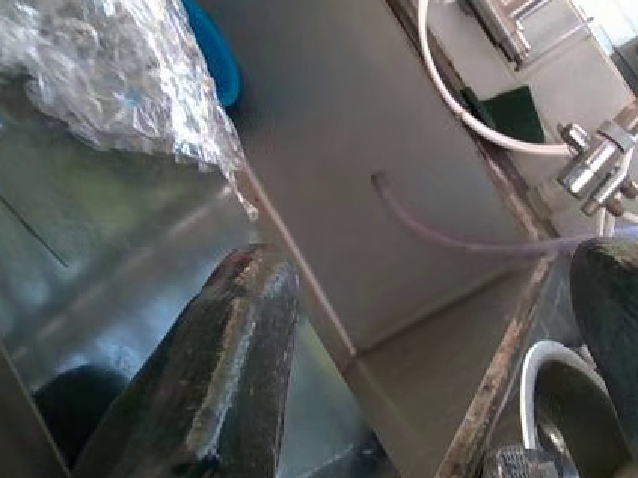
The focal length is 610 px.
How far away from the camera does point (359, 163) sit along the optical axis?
58.0 centimetres

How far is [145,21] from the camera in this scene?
148 millimetres

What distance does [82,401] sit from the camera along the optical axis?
0.349ft

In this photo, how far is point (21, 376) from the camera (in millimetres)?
103

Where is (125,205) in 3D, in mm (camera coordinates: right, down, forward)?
(-42, -7, 136)

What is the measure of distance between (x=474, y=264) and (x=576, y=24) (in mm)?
240

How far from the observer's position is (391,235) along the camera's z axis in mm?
577

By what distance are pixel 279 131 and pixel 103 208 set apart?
0.495m

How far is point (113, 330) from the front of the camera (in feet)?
0.391

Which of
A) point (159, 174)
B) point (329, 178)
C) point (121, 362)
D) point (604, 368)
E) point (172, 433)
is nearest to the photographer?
point (172, 433)

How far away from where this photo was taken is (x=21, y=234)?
0.377ft

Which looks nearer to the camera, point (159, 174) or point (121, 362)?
point (121, 362)

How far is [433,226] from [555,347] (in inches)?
13.35

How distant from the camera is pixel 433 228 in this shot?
1.825ft

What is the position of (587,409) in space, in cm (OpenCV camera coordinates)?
(11.3, 7.2, 24.5)

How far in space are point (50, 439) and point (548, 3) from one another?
1.814ft

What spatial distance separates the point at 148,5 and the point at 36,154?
53mm

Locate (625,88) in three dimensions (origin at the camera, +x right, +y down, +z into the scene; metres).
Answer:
(0.286, -0.141, 0.531)

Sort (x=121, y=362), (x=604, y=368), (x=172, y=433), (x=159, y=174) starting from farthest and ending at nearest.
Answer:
1. (x=159, y=174)
2. (x=121, y=362)
3. (x=604, y=368)
4. (x=172, y=433)

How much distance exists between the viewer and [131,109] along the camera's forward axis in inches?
5.54

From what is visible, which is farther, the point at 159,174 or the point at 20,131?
the point at 159,174

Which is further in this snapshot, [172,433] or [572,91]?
[572,91]

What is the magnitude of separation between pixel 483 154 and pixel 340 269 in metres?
0.183
